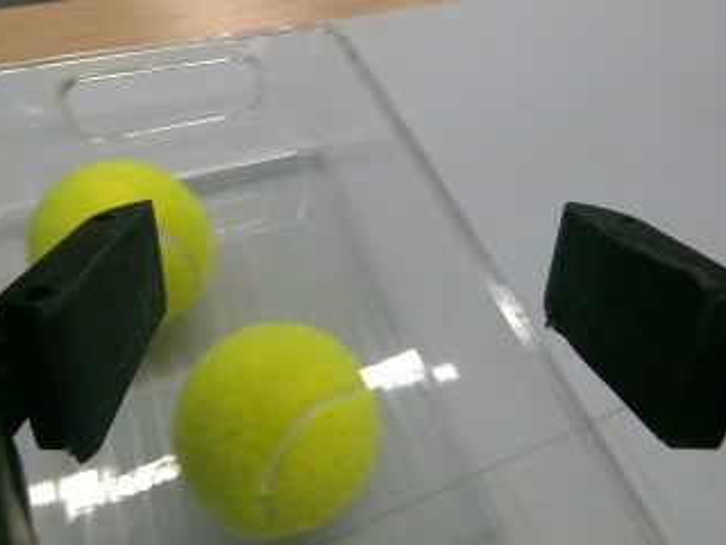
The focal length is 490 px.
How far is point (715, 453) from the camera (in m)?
0.21
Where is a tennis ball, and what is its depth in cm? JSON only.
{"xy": [275, 412], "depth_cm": 13.7}
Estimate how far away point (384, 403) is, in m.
0.20
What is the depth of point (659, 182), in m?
0.29
